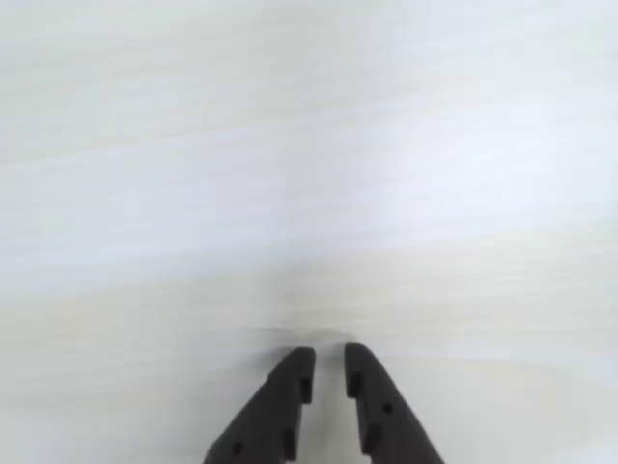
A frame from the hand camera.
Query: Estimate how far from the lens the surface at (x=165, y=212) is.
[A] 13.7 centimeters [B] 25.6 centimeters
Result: [A] 13.7 centimeters
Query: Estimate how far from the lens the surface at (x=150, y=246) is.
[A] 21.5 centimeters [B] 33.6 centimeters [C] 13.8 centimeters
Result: [C] 13.8 centimeters
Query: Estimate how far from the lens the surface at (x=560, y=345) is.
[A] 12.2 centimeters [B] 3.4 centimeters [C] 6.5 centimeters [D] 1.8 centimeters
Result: [A] 12.2 centimeters
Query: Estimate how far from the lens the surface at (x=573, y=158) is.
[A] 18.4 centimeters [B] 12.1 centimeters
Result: [B] 12.1 centimeters
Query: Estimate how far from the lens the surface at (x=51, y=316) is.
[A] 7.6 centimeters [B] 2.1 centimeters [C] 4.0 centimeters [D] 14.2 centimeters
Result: [D] 14.2 centimeters
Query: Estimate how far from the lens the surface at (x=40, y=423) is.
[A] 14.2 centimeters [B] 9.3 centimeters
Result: [A] 14.2 centimeters
